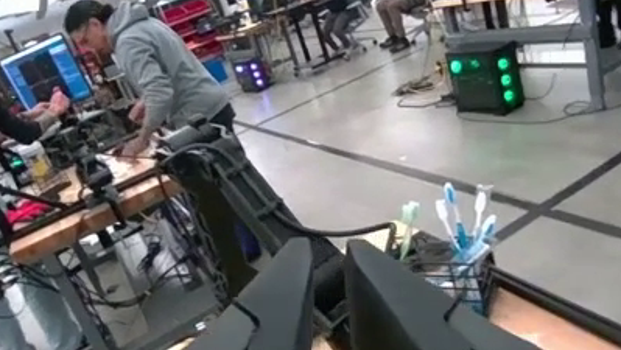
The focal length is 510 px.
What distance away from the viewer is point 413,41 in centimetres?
623.6

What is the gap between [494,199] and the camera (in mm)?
2687

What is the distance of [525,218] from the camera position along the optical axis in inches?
96.75

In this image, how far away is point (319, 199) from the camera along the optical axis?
3.311 m

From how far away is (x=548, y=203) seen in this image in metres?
2.519

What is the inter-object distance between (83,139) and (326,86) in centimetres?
402.9

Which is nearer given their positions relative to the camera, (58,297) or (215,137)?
(215,137)

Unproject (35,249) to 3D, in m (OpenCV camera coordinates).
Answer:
(-0.975, 0.264, 1.737)

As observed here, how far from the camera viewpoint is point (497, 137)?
335.2 centimetres

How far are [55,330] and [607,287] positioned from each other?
2.194 m

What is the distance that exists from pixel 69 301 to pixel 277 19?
15.625 feet

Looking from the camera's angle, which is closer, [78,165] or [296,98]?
[78,165]

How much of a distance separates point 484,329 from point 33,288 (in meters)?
2.242

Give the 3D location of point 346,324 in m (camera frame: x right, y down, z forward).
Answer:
(0.035, 0.150, 0.511)

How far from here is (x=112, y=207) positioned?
1831mm

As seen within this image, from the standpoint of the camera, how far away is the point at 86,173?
1.834m

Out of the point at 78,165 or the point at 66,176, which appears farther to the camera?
the point at 66,176

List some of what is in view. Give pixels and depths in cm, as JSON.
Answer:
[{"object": "table", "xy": [136, 196], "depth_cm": 185.4}]
